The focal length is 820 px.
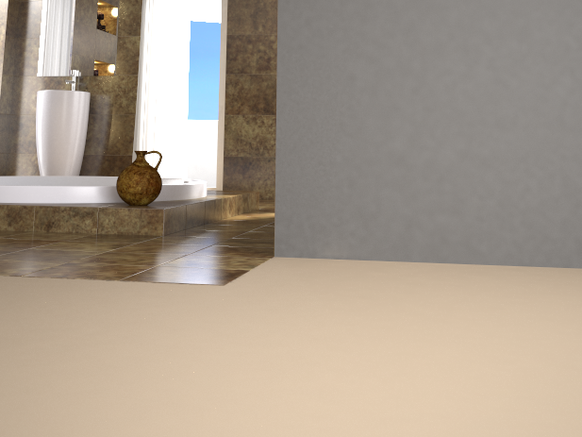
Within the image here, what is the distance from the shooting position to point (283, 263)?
3.12m

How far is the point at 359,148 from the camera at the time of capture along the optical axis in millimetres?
3220

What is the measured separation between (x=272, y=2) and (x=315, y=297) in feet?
16.8

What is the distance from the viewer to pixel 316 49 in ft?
10.6

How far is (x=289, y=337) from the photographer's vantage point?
6.30ft

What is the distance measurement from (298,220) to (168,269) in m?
0.59

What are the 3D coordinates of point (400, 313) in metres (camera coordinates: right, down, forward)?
(0.27, 0.23, 2.21)

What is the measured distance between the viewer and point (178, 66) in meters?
7.25

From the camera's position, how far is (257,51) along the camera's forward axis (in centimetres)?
714

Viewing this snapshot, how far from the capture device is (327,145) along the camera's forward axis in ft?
10.6

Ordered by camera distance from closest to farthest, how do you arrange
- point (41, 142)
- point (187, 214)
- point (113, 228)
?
point (113, 228) → point (187, 214) → point (41, 142)

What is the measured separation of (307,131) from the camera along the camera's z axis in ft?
10.7

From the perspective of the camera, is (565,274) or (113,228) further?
(113,228)

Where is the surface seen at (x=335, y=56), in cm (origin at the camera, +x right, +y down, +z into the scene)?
(18, -62, 321)

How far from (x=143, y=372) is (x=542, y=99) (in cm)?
202

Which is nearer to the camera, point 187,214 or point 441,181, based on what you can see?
point 441,181

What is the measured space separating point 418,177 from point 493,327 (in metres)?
1.19

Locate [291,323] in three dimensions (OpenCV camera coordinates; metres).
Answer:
(0.00, 0.23, 2.07)

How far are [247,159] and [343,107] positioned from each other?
405cm

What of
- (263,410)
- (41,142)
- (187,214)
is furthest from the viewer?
(41,142)

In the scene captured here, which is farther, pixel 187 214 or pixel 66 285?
pixel 187 214

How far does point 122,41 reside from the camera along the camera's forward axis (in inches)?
290

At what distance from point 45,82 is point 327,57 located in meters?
5.00
